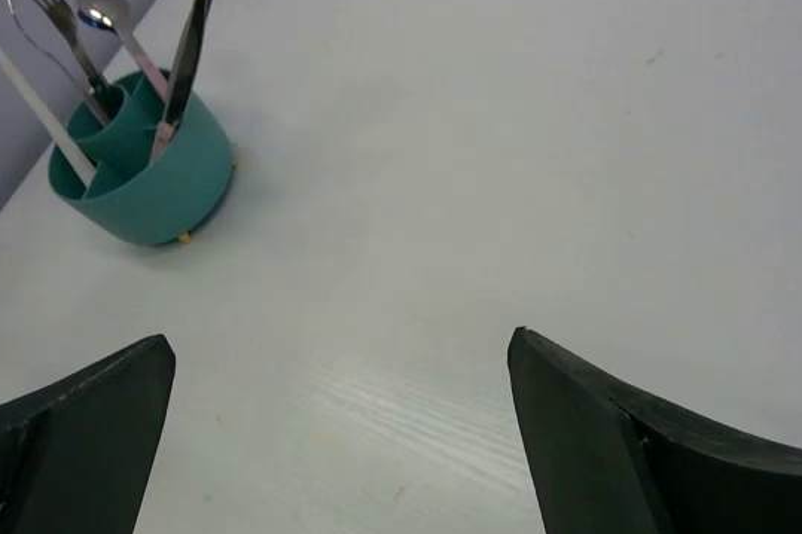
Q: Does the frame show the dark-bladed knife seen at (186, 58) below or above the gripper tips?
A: The dark-bladed knife seen at (186, 58) appears above the gripper tips in the frame.
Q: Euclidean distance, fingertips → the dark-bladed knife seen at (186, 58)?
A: Measured at the fingertips, my distance to the dark-bladed knife seen at (186, 58) is 35.8 centimeters.
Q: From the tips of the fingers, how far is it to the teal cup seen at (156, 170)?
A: Right now, the teal cup seen at (156, 170) is 37.0 centimeters from the gripper tips.
